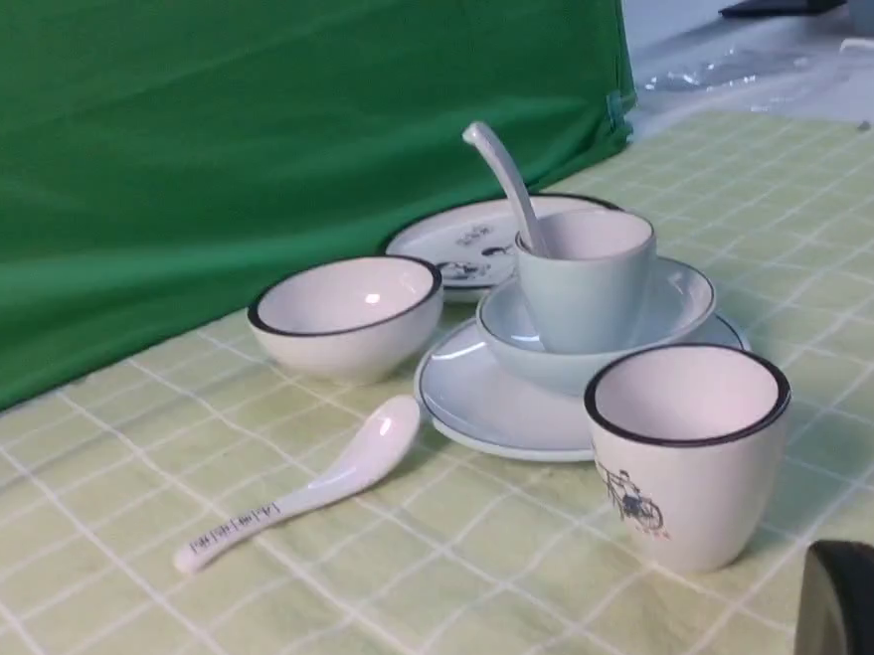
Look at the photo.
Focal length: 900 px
> If a spotlight crossed the photo starting at the right edge, would it light the pale bluish cup at (586, 284) before or after lighting the centre?
before
> Panning which way, right or left, would be a mistake if you want the pale bluish cup at (586, 284) centred in the shot?
left
